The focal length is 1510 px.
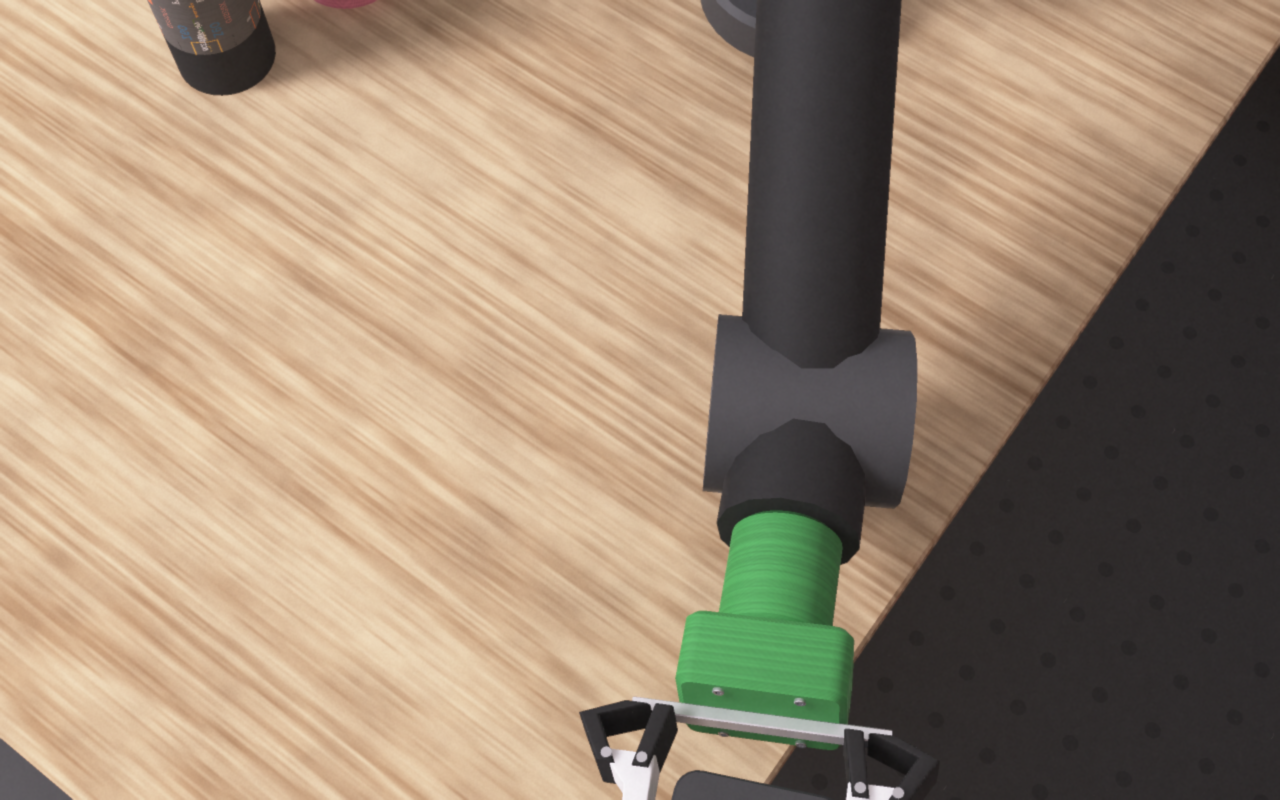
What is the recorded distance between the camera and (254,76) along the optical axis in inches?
35.81

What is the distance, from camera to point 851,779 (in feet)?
2.00

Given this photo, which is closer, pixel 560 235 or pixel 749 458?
pixel 749 458

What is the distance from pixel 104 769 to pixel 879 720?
803 mm

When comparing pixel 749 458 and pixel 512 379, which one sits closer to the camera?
pixel 749 458

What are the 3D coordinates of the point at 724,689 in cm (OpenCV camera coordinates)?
(3.5, 12.0, 62.6)

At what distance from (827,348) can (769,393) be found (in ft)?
0.11

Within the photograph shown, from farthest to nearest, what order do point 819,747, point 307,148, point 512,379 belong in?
1. point 307,148
2. point 512,379
3. point 819,747

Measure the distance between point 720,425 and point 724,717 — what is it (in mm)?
133

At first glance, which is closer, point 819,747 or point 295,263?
point 819,747

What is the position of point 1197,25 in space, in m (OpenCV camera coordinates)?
(0.345, -0.232, 0.935)

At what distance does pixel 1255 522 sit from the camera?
1.46 m

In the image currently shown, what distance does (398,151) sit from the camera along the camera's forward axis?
89.6 cm

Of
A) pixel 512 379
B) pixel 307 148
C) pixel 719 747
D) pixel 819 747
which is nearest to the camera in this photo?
pixel 819 747

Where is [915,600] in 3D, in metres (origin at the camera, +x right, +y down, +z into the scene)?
(0.260, 0.189, 1.426)

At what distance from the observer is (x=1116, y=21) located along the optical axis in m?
0.94

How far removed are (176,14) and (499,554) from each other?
0.35 metres

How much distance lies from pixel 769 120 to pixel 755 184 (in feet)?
0.10

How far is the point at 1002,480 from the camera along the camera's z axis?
147.6 centimetres

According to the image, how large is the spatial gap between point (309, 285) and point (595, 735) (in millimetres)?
351

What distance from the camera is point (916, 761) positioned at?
611 millimetres

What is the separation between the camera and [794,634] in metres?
0.63

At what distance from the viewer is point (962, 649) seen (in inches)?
55.38
